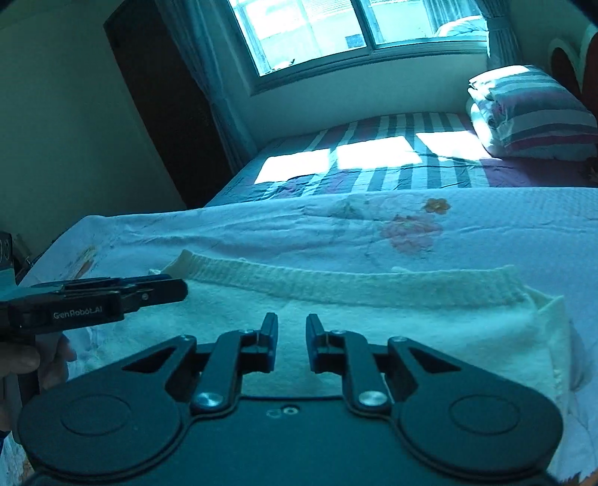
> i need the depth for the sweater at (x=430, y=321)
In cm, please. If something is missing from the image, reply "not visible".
17.8 cm.
